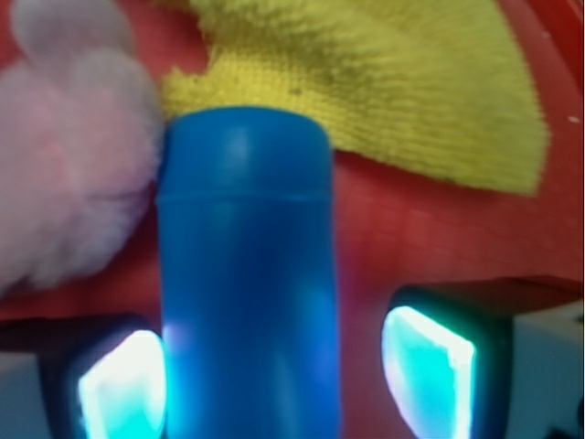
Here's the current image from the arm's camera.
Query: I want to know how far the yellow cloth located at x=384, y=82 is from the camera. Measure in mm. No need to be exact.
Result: ~53 millimetres
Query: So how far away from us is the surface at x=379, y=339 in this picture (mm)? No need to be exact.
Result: ~76 millimetres
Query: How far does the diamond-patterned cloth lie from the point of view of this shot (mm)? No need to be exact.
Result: no diamond-patterned cloth visible
